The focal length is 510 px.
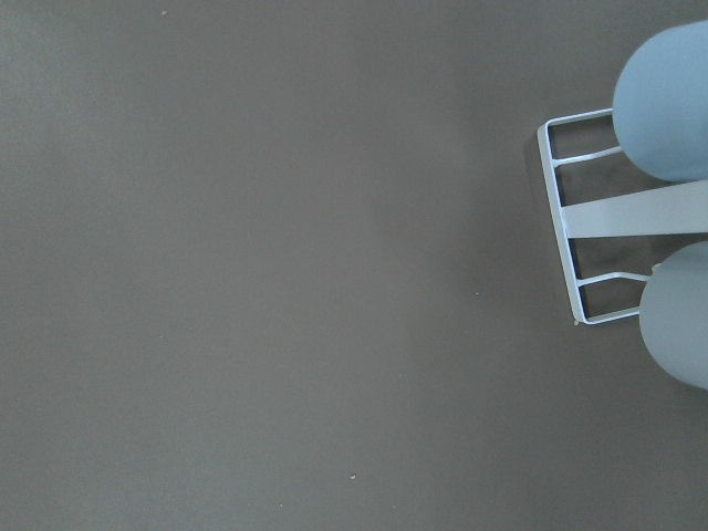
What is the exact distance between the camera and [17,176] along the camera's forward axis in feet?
1.085

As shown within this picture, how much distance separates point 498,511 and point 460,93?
276 mm

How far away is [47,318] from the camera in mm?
334

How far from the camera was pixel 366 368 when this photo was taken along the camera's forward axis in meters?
0.337

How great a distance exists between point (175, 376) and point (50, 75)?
0.210m

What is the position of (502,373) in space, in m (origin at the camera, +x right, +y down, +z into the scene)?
(0.097, 0.069, 0.338)

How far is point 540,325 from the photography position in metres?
0.337

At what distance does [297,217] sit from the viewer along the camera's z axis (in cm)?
33.3

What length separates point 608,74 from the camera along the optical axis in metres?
0.332

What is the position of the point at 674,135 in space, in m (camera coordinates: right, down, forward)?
(0.136, -0.057, 0.218)

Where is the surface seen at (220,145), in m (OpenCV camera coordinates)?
(-0.086, -0.079, 0.331)

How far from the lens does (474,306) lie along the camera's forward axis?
0.336 m

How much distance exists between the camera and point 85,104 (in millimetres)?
330

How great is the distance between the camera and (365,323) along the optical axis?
1.103ft

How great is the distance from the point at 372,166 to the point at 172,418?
21.1 centimetres

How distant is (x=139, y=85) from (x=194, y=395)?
203mm

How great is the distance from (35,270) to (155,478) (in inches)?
6.17

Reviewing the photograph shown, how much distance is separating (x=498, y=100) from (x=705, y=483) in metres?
0.290
